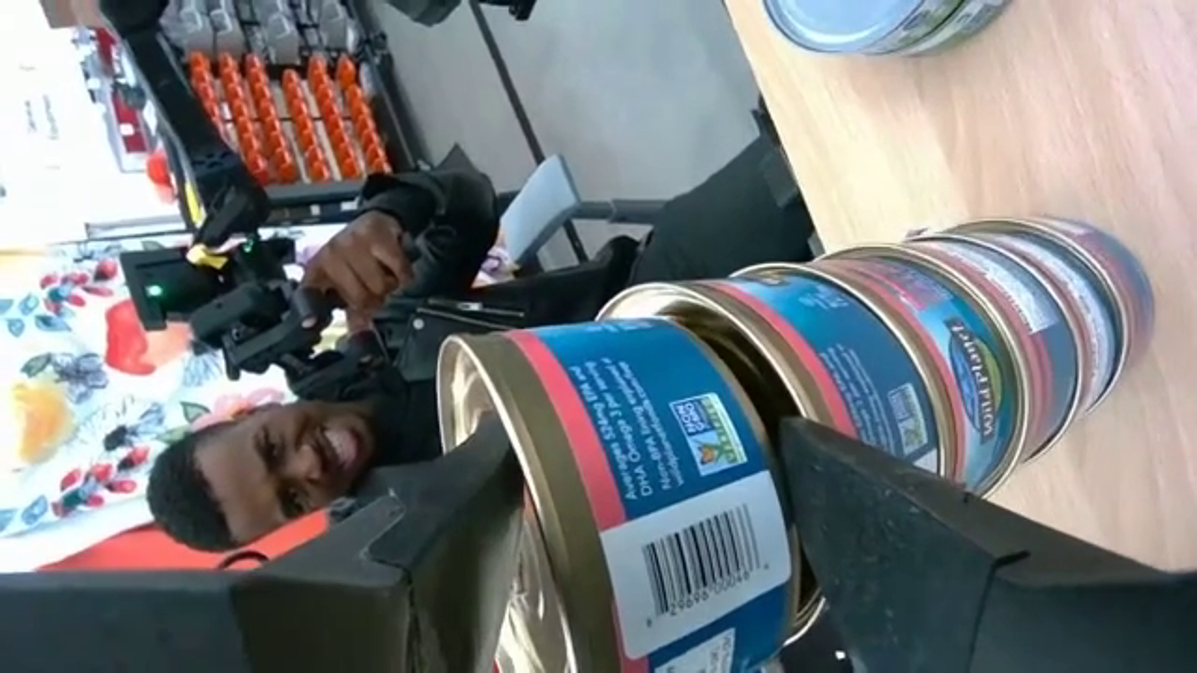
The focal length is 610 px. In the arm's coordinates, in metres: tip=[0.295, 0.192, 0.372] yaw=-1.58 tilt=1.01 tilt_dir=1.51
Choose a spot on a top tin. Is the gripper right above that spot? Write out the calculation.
Top tin: at (618, 488)
Where the gripper would land: (1105, 306)
Gap right in the image ≈ 0.013 m, ignoring height (the point only appears left of the landing spot because of the viewpoint)
Gap up in the image ≈ 0.004 m
Image right, in the arm's axes = (cos(yaw), sin(yaw)) = (cos(-1.58), sin(-1.58)) = (-0.009, -1.000)
Image up, in the arm's axes = (-sin(yaw), cos(yaw)) = (1.000, -0.009)
Move = gap right × image right + gap up × image up = 0.013 × (-0.009, -1.000) + 0.004 × (1.000, -0.009) = (0.004, -0.013) m
New position = tip + move = (0.295, 0.192) + (0.004, -0.013) = (0.299, 0.179) m
Length of the move = √(0.004² + (-0.013)²) = 0.014 m
Lined up (within 0.02 m)? 0.014 < 0.02, so yes
